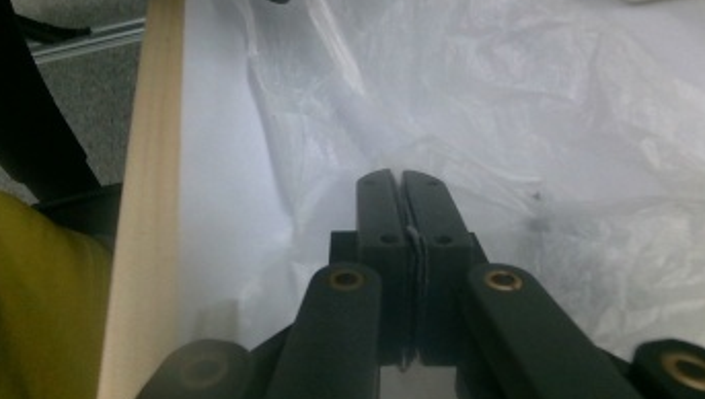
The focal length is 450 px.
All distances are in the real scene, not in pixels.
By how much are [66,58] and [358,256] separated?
1439mm

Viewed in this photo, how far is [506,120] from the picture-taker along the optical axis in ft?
0.42

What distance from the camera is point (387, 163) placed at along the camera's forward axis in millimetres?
122

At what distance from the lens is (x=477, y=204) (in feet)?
0.36

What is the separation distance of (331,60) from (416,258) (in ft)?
0.32

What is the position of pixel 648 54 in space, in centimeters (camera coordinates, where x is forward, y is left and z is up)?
(13.8, -9.4, 4.6)

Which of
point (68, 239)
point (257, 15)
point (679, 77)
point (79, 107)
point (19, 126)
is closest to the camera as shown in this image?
point (679, 77)

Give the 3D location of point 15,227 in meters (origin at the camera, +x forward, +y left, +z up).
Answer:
(0.229, 0.172, -0.014)

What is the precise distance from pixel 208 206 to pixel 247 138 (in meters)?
0.03

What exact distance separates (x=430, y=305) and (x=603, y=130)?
0.260ft

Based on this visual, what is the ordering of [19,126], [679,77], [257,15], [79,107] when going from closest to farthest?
[679,77] → [257,15] → [19,126] → [79,107]

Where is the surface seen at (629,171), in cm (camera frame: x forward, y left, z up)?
(10.9, -6.8, 0.7)

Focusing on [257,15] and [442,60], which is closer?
[442,60]

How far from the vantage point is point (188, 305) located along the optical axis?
10.8cm

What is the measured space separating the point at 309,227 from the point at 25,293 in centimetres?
17.8

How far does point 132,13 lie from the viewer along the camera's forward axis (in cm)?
127.6

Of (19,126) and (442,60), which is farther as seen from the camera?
(19,126)

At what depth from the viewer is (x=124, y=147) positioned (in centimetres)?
104.5

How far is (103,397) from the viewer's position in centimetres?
12.8

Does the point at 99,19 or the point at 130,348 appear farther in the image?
the point at 99,19

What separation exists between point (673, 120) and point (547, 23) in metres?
0.06

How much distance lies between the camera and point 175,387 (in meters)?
0.05

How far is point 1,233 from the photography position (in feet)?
0.73
